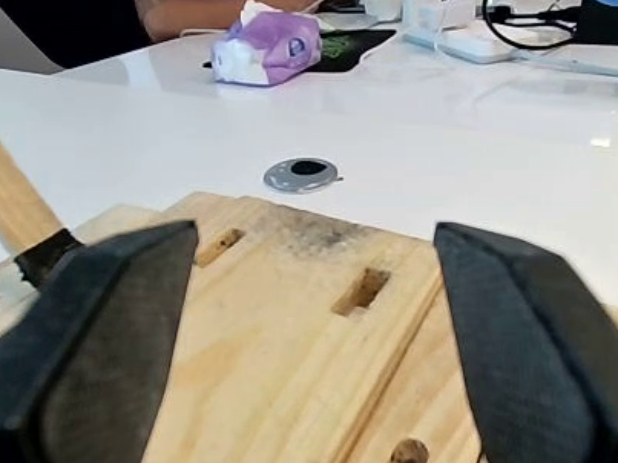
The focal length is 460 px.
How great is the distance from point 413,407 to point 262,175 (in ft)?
0.797

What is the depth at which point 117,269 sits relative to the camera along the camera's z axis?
7.2 centimetres

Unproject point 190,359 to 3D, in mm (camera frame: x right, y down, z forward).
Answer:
(-47, 51, 185)

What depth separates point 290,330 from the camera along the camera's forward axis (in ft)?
0.636

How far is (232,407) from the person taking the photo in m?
0.165

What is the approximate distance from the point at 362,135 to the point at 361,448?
324 mm

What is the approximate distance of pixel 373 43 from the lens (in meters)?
0.742

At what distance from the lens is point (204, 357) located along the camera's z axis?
0.186m

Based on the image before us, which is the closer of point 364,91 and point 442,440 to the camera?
point 442,440

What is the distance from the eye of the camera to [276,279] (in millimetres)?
222

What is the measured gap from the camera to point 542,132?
1.321 ft

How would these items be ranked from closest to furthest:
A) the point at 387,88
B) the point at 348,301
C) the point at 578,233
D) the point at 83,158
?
the point at 348,301 < the point at 578,233 < the point at 83,158 < the point at 387,88

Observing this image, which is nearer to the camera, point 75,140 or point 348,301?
point 348,301

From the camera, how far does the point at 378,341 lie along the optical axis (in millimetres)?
185

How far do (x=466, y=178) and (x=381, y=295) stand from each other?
0.579 ft

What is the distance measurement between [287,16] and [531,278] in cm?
61.3

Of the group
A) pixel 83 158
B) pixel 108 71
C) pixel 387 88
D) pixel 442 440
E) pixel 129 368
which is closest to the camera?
pixel 129 368

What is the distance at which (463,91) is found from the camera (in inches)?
20.17

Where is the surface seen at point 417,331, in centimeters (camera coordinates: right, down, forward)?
(4.3, 4.0, 18.7)

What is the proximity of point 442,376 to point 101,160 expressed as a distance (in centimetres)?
37.2

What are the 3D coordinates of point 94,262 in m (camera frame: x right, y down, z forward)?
(-0.034, 0.005, 0.073)

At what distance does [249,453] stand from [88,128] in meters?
0.459
